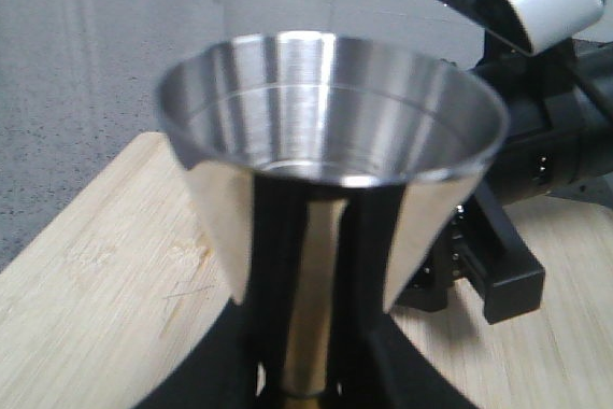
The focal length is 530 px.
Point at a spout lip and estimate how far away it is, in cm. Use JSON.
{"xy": [470, 163], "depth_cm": 6.5}
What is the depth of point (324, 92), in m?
0.094
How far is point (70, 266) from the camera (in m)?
0.218
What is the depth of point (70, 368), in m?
0.177
